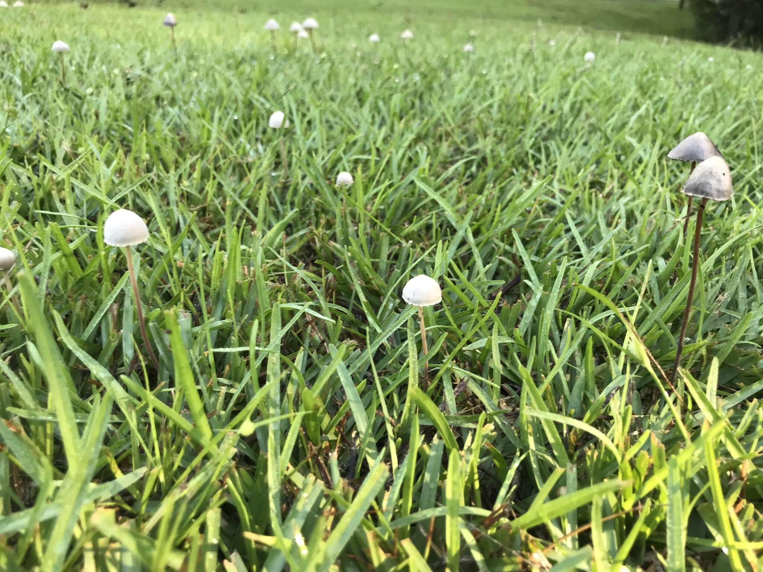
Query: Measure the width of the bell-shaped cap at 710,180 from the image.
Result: 2 centimetres
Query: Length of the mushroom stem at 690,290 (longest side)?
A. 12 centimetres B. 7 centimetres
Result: B. 7 centimetres
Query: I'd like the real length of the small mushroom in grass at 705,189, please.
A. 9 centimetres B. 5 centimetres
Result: A. 9 centimetres
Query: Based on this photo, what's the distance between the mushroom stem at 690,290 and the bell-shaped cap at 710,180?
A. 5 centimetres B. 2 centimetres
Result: A. 5 centimetres
